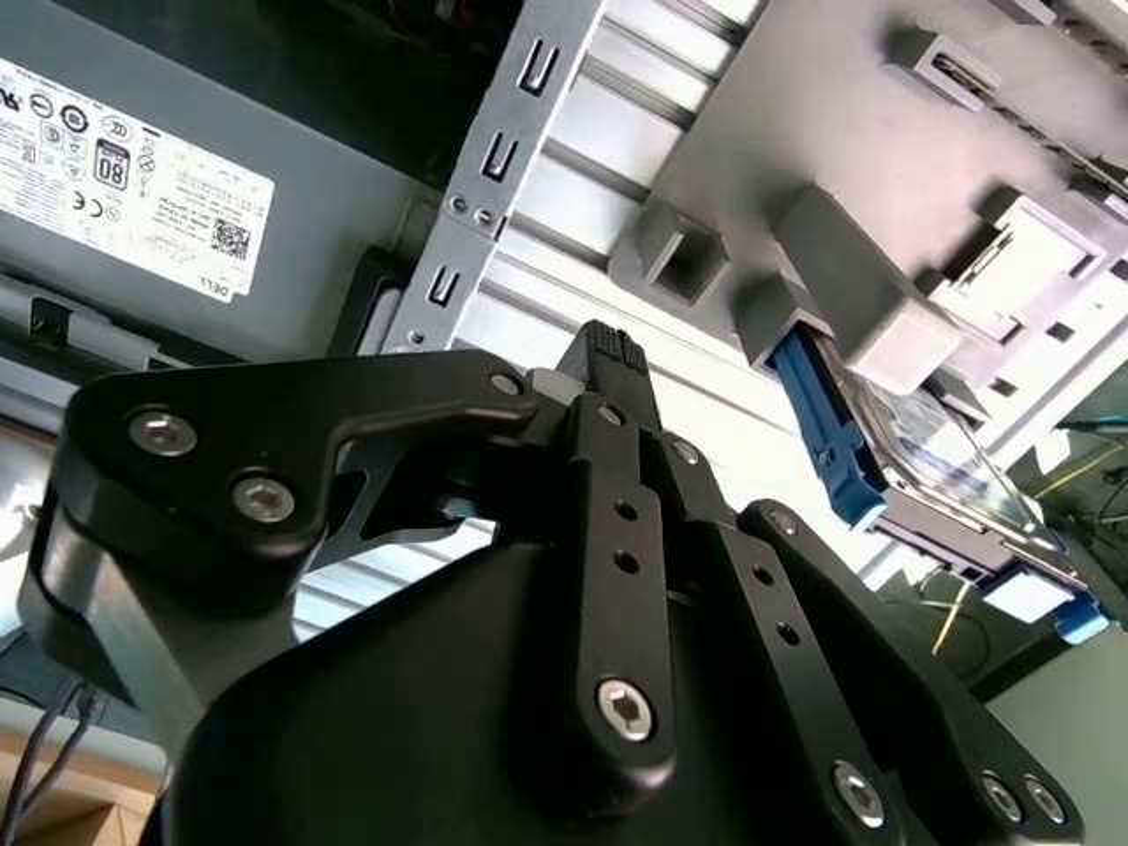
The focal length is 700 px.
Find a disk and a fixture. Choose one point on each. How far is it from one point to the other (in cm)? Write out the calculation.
Disk: at (924, 452), depth: about 27.8 cm
Fixture: at (846, 263), depth: about 26.4 cm
Gap in the image plane: about 8.1 cm
Depth gap = 27.8 - 26.4 = 1.4 cm
Distance = sqrt(gap in the image plane^2 + depth gap^2) = sqrt(8.1^2 + 1.4^2) = 8.2 cm
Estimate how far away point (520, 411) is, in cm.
11.1
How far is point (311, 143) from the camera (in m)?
0.183
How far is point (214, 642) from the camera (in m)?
0.068
